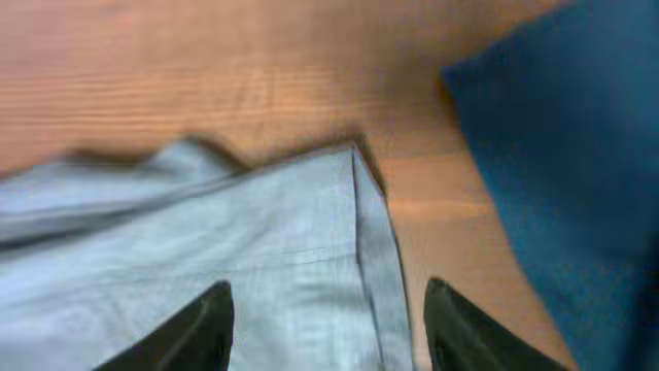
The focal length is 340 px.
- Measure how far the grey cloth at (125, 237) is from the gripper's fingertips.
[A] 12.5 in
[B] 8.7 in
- B
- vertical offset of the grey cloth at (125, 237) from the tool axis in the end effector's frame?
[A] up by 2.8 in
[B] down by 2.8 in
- B
